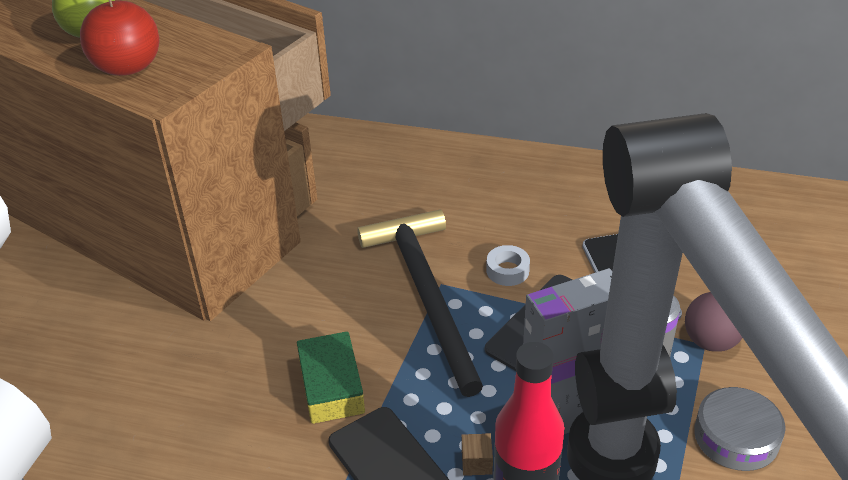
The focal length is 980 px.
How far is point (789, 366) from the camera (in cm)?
69.0
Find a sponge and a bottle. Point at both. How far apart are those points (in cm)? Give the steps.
Sponge: at (330, 377), depth ≈ 103.3 cm
Bottle: at (529, 421), depth ≈ 82.0 cm
Difference across the image ≈ 18.8 cm
Depth difference = 103.3 − 82.0 = 21.3 cm
Straight-line distance = √(difference across the image² + depth difference²) = √(18.8² + 21.3²) = 28.4 cm
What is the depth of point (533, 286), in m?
1.179
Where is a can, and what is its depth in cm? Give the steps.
Location: (739, 428)
Edge pixels: (697, 414), (781, 442)
Span in the image = √((781 − 697)² + (442 − 414)²) = 89 px
True span ≈ 8.3 cm
Distance = focal length × true span / span in the image = 980 × 8.3 / 89 = 91.4 cm
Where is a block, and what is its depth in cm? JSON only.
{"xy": [477, 454], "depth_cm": 96.4}
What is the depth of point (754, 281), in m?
0.694
